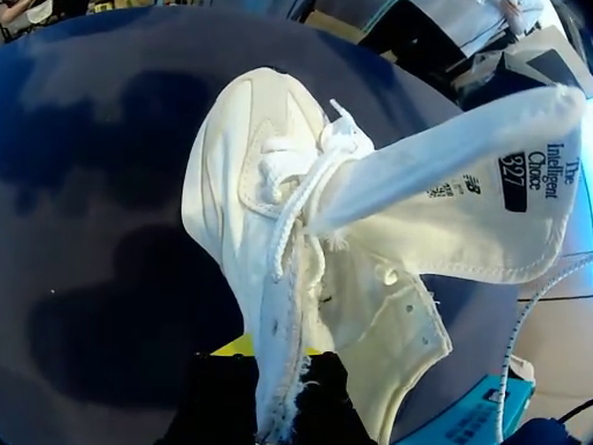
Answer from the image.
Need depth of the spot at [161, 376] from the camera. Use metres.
about 0.149 metres
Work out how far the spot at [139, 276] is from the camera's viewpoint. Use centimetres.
about 16.0 centimetres
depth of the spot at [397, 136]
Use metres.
about 0.312 metres
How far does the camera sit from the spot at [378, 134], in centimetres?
about 29.6 centimetres
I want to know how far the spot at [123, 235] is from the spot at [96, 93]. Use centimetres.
about 16.4 centimetres
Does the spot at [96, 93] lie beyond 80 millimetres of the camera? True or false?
true
